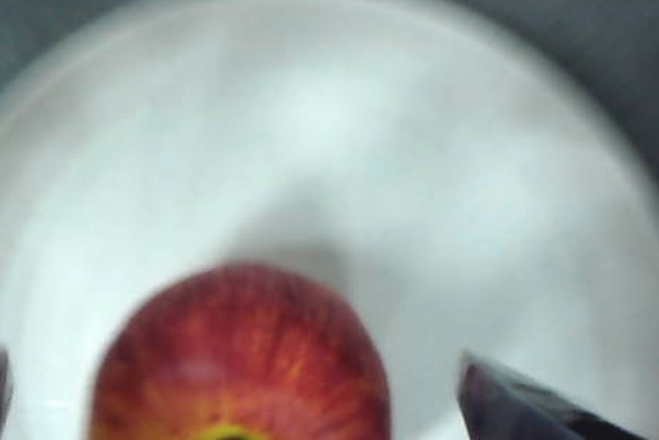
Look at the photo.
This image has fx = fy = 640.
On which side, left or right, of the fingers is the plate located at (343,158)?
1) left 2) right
2) right
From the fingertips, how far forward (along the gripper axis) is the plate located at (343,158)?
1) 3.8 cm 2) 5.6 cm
2) 5.6 cm
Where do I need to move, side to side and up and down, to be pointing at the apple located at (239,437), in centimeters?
0.0 cm to the right / 0.8 cm down
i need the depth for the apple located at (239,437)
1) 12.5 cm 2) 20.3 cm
1) 12.5 cm
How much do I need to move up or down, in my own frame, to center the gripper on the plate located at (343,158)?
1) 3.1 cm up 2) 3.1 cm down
1) 3.1 cm up
